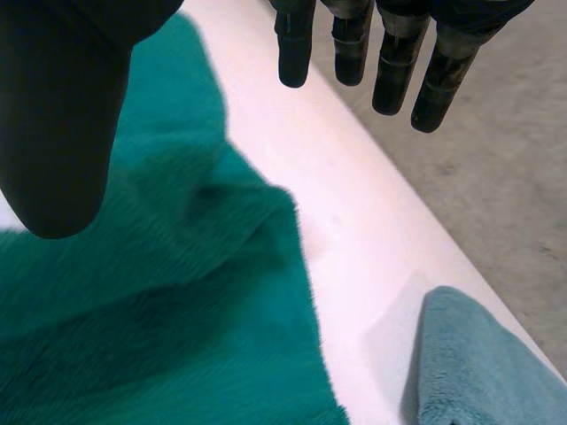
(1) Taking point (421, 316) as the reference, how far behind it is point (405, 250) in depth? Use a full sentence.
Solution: The range offset of point (405, 250) beyond point (421, 316) is 85 mm.
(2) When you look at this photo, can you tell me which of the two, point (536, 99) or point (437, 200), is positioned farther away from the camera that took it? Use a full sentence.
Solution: From the camera's viewpoint, the farther of point (536, 99) and point (437, 200) is point (437, 200).
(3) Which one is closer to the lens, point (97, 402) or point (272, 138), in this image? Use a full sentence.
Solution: Measured from the camera, the closer of point (97, 402) and point (272, 138) is point (97, 402).
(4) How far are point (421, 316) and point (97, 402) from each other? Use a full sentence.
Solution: From point (421, 316) to point (97, 402) it is 330 mm.
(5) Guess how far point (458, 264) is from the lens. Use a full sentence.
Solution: From the viewpoint of this photo, point (458, 264) is 576 mm away.
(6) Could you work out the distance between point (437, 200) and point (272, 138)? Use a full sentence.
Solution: Point (272, 138) lies at a distance from point (437, 200) of about 396 mm.
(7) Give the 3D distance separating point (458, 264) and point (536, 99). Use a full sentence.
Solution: The 3D distance between point (458, 264) and point (536, 99) comes to 287 mm.
